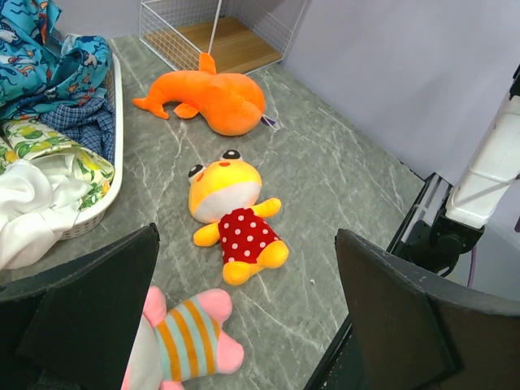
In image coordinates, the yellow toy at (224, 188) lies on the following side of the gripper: left.
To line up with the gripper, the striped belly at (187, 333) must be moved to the right in this image.
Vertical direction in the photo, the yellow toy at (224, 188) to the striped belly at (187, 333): down.
